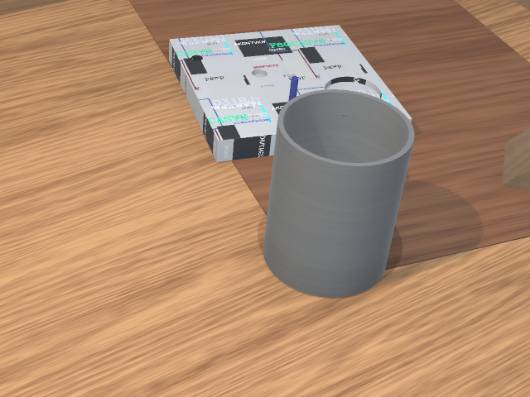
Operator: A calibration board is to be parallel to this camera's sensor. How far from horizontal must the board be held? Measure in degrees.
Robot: 52
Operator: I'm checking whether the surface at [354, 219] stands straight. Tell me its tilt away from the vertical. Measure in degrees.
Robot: 0
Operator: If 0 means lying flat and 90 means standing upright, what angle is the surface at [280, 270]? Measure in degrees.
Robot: 90
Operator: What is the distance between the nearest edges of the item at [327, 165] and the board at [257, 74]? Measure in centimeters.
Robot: 4.6
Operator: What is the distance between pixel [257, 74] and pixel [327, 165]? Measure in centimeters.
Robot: 24.5
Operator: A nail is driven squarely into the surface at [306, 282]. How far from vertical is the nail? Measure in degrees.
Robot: 90
